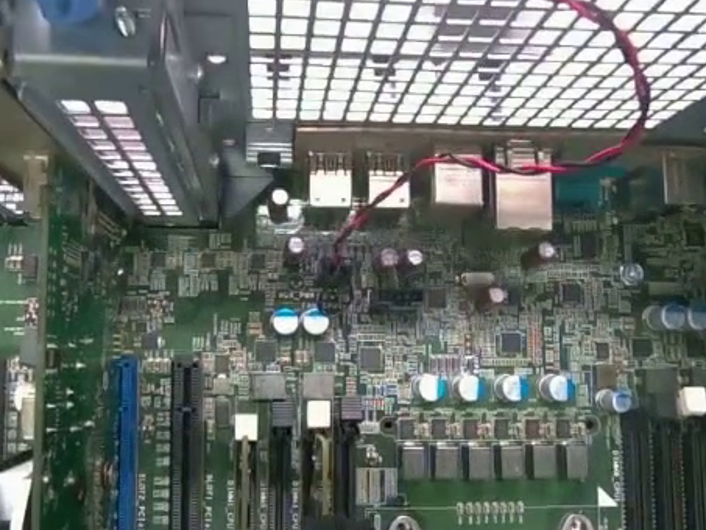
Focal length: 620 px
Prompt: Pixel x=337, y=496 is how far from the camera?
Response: 18.6cm or so.

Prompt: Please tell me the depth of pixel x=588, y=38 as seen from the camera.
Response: 12.9cm from the camera.

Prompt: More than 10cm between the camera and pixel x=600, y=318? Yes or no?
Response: Yes.

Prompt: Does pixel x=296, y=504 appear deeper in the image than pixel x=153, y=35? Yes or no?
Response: Yes.

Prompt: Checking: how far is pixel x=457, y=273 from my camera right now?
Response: I'd say 20.5cm.

